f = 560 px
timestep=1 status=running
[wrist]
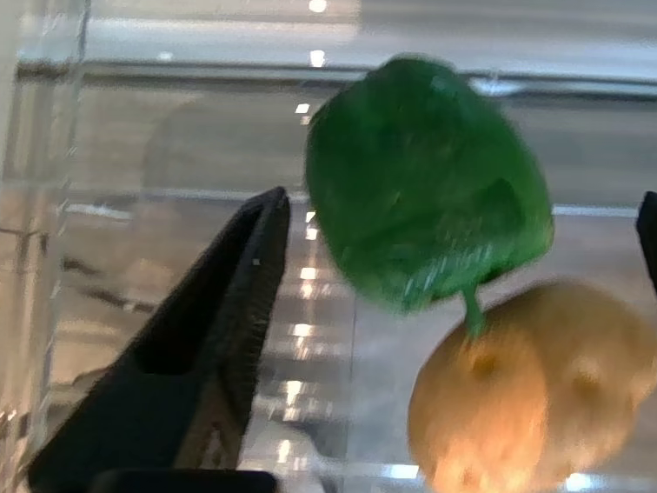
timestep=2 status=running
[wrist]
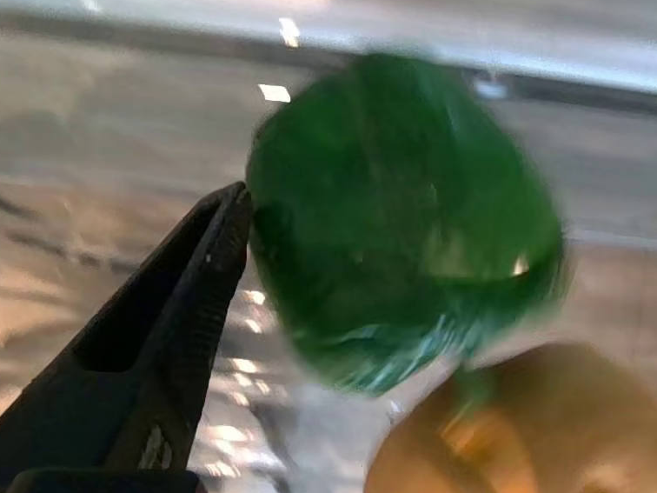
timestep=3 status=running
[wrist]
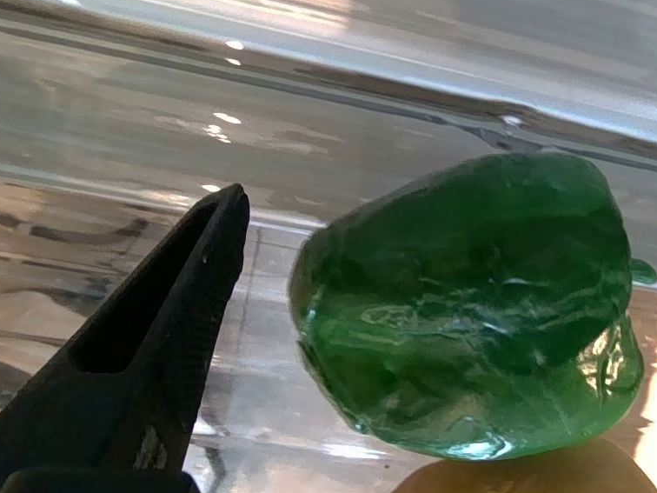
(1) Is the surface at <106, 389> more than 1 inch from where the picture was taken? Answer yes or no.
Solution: Yes
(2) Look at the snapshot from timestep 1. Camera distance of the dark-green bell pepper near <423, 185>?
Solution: The dark-green bell pepper near <423, 185> sits about 6.3 inches away.
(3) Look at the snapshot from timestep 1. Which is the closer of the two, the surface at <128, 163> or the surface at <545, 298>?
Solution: The surface at <545, 298> is closest.
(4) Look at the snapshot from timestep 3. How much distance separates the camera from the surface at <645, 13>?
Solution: I'd say 8.0 inches.
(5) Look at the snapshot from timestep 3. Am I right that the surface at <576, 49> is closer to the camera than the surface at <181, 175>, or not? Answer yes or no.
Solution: Yes
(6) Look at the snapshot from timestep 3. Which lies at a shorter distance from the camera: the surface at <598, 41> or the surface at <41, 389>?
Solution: Should be the surface at <41, 389>.
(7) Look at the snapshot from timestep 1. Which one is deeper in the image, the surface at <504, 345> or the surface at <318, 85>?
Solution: The more distant is the surface at <318, 85>.
